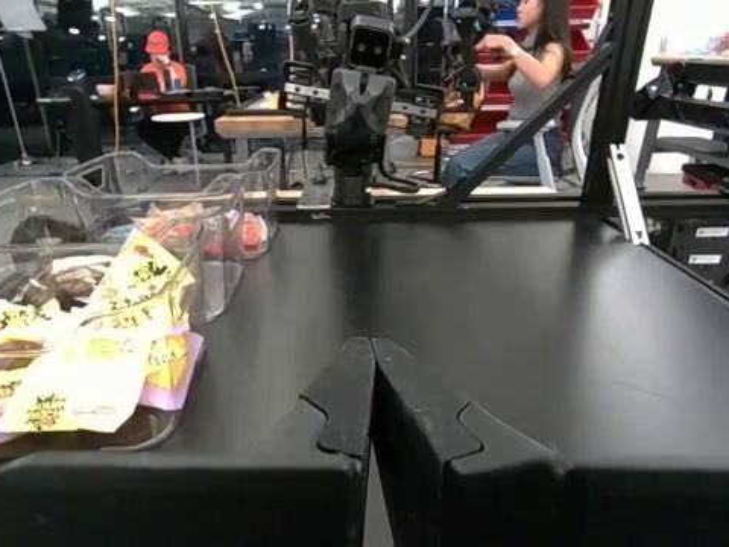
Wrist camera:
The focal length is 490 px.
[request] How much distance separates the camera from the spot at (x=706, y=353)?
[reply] 0.365 m
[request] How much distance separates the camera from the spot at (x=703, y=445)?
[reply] 0.285 m
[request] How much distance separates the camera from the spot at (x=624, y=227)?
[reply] 0.584 m
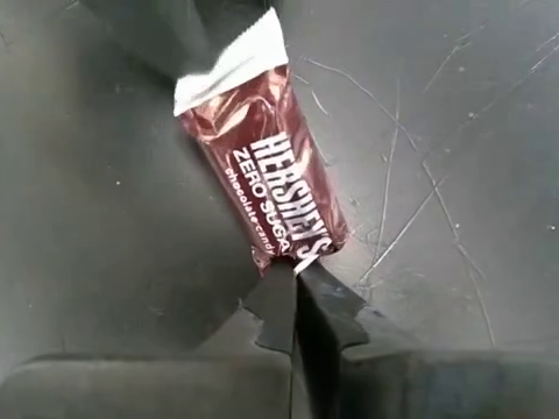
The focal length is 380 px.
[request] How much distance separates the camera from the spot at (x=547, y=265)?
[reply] 0.112 m
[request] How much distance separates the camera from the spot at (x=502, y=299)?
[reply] 0.110 m
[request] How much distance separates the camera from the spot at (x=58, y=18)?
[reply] 0.101 m
